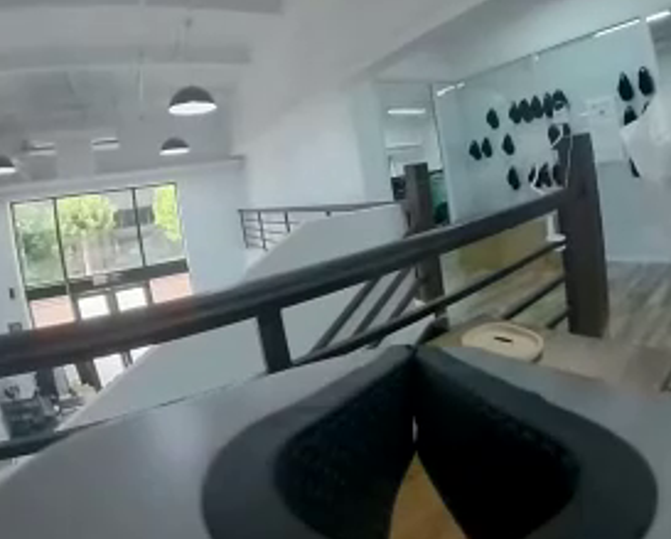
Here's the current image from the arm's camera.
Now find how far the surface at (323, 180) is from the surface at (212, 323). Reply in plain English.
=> The direct distance between the surface at (212, 323) and the surface at (323, 180) works out to 3.78 meters.
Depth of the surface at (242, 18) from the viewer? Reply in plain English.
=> The depth of the surface at (242, 18) is 4.14 meters.
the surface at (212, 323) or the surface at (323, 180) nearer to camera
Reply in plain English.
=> In the comparison between the surface at (212, 323) and the surface at (323, 180), the closer to the camera is the surface at (212, 323).
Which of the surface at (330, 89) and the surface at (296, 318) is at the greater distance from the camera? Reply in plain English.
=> Ranking the surface at (330, 89) and the surface at (296, 318) by depth, the farther comes out as the surface at (330, 89).
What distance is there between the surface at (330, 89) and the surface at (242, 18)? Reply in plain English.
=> The surface at (330, 89) and the surface at (242, 18) sit about 1.91 meters from each other.
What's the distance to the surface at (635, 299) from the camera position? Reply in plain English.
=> In this image, the depth of the surface at (635, 299) is roughly 2.28 meters.
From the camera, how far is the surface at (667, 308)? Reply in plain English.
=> In camera coordinates, the surface at (667, 308) has a depth of 1.99 meters.
